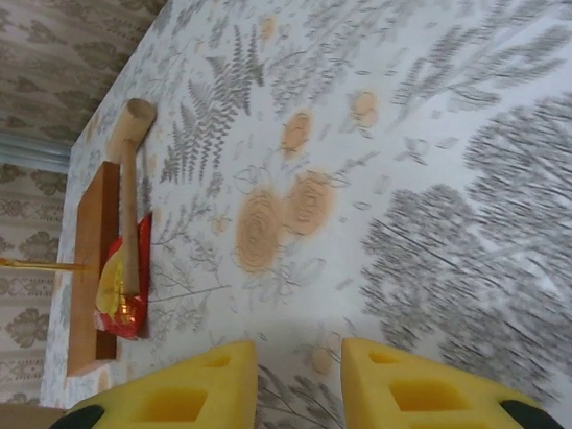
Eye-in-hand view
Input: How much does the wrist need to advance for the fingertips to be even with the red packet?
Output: 188 millimeters
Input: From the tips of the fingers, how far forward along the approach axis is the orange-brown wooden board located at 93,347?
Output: 215 millimeters
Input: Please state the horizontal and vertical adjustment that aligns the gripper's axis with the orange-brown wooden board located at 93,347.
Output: left by 186 millimeters / down by 207 millimeters
